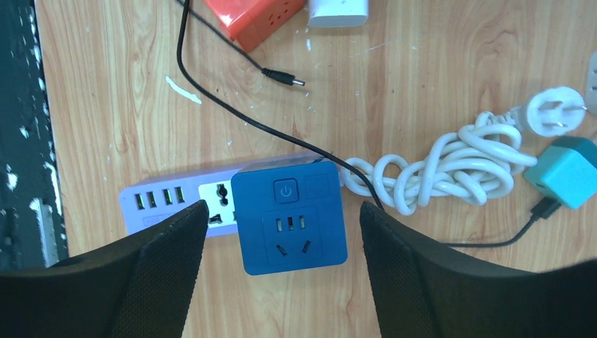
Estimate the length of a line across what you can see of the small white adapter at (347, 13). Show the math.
Physical size ≈ 4.1 cm
Opposite edges: (310, 13), (368, 13)
Size in pixels = 368 − 310 = 58 px
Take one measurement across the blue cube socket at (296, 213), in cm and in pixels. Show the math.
Physical size ≈ 5.8 cm
Opposite edges: (237, 222), (342, 207)
Size in pixels = √((342 − 237)² + (222 − 207)²) = 106 px
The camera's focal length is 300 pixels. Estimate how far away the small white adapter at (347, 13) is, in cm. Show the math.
Depth = focal length × physical size / size in pixels = 300 × 4.1 / 58 = 21.2 cm
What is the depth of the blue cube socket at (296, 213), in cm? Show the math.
Depth = focal length × physical size / size in pixels = 300 × 5.8 / 106 = 16.4 cm
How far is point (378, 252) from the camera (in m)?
0.11
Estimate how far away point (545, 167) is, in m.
0.24
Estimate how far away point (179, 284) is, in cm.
10.7
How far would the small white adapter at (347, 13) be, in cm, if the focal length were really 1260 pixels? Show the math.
Depth = focal length × physical size / size in pixels = 1260 × 4.1 / 58 = 89.1 cm
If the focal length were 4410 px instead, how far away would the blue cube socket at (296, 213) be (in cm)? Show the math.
Depth = focal length × physical size / size in pixels = 4410 × 5.8 / 106 = 241.3 cm
